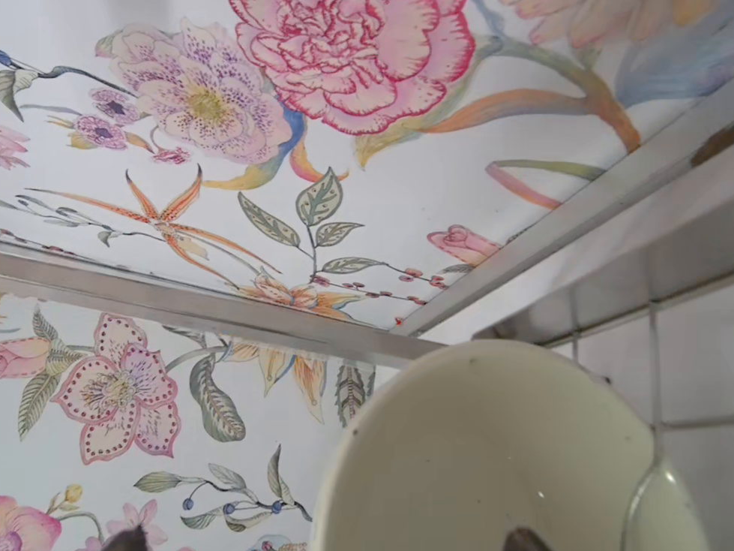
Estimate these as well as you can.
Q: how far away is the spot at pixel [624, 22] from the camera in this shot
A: about 23.2 cm
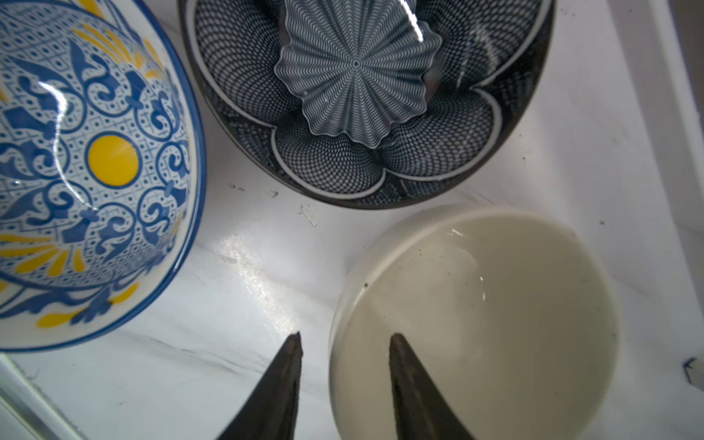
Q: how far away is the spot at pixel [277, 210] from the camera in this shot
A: about 13.7 cm
